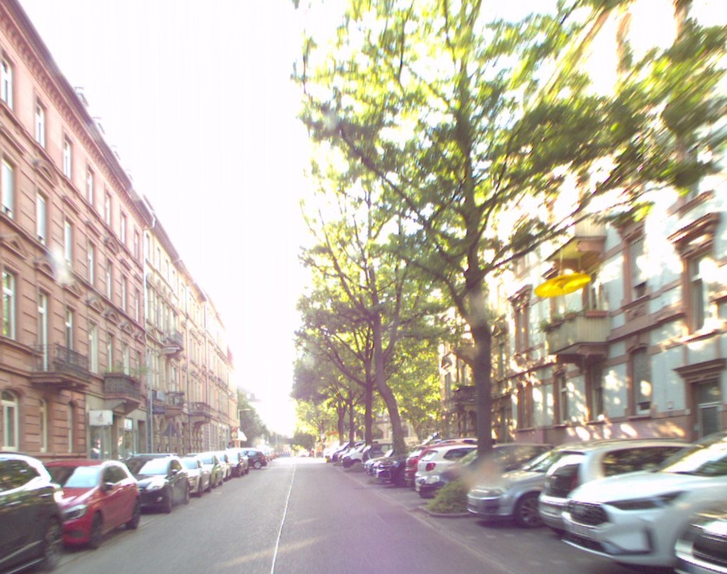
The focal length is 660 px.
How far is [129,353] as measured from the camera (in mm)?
34316

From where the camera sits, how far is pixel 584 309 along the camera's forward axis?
23.7 m

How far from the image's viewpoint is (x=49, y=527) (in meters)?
8.20

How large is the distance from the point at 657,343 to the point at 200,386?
44.3 metres

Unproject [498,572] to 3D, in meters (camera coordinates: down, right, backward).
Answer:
(3.31, 1.60, -7.44)

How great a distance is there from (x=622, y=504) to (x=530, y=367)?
25048 millimetres

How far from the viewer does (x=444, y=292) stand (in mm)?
15265

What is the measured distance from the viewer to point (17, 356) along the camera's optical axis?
2038 cm

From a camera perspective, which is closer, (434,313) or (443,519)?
(443,519)

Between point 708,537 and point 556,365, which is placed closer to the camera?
point 708,537

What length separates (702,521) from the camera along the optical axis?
15.9 feet

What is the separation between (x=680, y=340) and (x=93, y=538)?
16.7 m

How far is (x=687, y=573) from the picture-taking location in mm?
4692

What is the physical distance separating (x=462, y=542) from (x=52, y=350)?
18.8 m

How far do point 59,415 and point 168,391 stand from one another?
20.3m

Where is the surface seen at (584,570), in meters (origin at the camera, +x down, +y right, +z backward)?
(3.27, 2.60, -7.46)

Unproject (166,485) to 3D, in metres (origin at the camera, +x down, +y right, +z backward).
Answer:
(4.93, -5.05, -15.96)

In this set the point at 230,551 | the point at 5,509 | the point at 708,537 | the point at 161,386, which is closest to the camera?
the point at 708,537

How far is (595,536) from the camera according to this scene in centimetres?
683

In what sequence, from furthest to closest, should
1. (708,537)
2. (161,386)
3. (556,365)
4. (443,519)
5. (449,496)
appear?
1. (161,386)
2. (556,365)
3. (449,496)
4. (443,519)
5. (708,537)

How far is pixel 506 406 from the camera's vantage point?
35295 millimetres

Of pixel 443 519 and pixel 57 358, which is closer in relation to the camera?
pixel 443 519

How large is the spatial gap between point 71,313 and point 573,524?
23.9m
